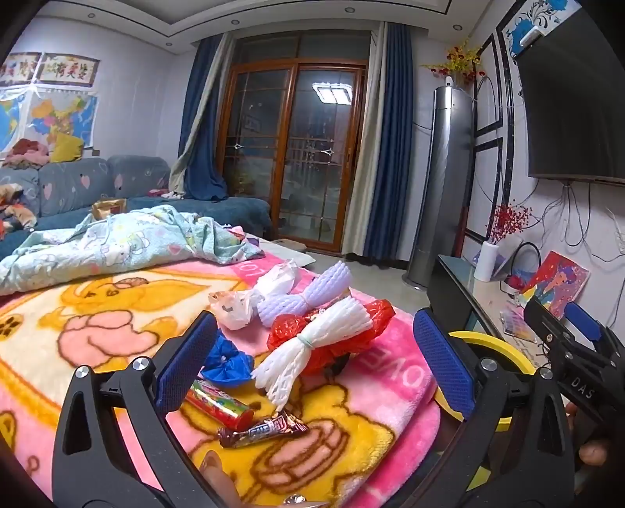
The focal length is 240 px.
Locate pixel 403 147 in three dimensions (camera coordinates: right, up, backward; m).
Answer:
(0.846, 0.936, -1.971)

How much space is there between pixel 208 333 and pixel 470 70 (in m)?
2.65

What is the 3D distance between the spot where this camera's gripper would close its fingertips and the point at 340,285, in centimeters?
22.0

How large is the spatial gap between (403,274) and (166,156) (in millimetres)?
3256

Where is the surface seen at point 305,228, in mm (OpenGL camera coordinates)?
(-74, 233, -2780)

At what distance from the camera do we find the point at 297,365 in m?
0.21

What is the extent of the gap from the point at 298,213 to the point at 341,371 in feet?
8.38

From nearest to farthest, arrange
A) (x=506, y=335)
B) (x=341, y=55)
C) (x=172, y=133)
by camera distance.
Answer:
(x=506, y=335) < (x=341, y=55) < (x=172, y=133)

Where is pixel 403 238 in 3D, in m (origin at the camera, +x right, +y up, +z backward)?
(0.907, 0.099, -2.265)

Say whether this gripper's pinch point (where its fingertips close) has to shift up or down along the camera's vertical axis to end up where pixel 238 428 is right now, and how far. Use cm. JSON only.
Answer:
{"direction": "down", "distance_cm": 12.0}

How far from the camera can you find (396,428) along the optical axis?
7.49 inches

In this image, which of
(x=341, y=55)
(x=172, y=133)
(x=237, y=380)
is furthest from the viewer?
(x=172, y=133)

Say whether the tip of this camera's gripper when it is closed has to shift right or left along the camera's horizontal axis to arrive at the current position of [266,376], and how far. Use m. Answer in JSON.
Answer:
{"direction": "left", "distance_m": 0.044}

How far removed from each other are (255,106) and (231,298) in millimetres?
2853

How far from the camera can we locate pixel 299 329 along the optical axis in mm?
263

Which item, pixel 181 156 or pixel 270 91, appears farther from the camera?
pixel 270 91

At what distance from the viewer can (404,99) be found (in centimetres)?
183.1

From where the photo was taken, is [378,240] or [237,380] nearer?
[237,380]

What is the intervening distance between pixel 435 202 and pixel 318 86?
5.946 feet

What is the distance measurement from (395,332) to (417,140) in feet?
7.21

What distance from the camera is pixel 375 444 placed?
169 mm

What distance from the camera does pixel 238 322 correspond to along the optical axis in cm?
29.5

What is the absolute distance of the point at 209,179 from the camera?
248.4 centimetres

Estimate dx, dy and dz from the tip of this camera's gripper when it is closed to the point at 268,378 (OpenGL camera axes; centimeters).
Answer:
(-4.2, -9.2, -7.8)

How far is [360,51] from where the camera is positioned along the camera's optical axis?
78.27 inches

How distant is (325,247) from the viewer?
257.2 cm

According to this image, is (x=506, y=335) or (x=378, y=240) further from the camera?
(x=378, y=240)
